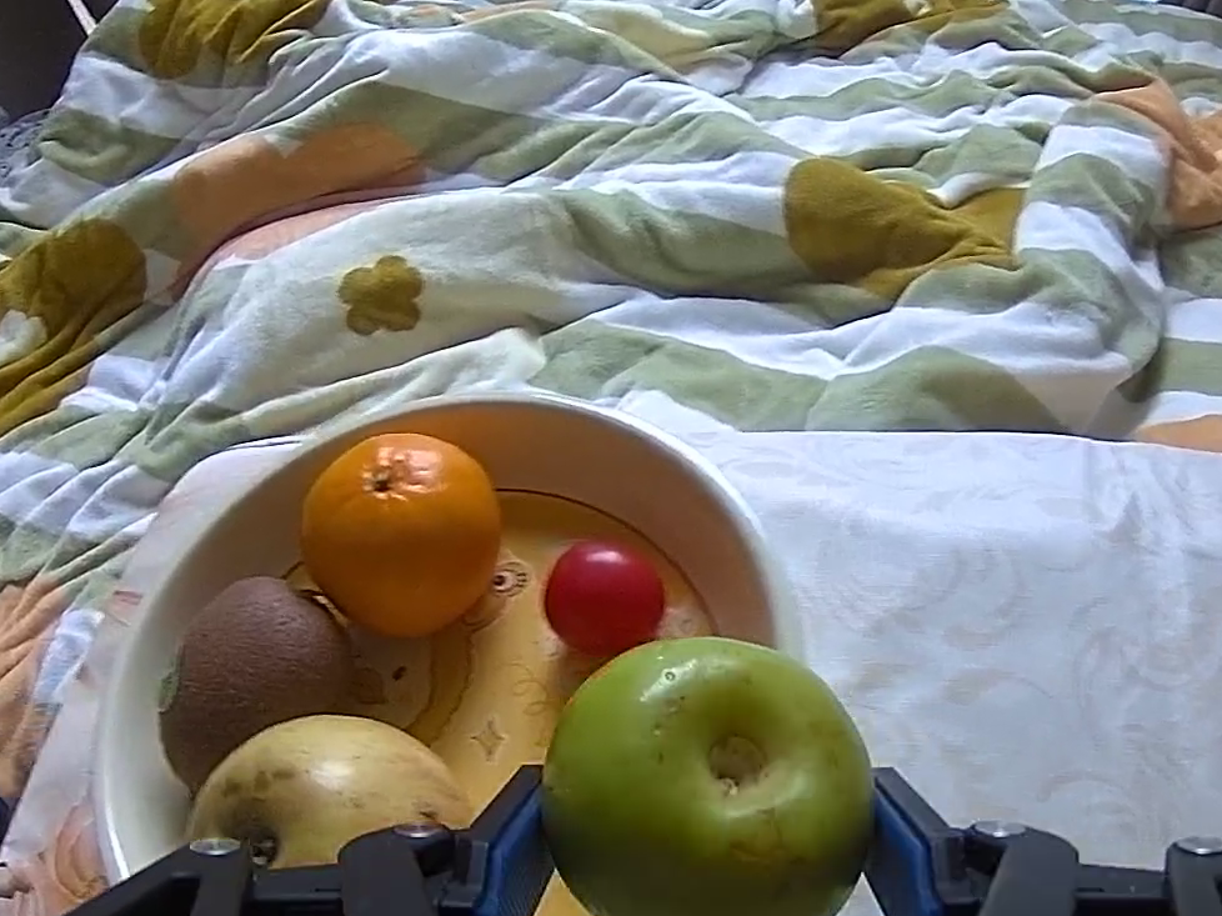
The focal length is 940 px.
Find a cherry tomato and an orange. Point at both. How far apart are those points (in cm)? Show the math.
Cherry tomato: at (602, 595), depth ≈ 23.5 cm
Orange: at (401, 522), depth ≈ 23.1 cm
Offset across the image ≈ 5.5 cm
Depth offset = 23.5 - 23.1 = 0.4 cm
Straight-line distance = √(offset across the image² + depth offset²) = √(5.5² + 0.4²) = 5.5 cm
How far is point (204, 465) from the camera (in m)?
0.327
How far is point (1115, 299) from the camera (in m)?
0.519
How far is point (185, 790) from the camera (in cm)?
23.1
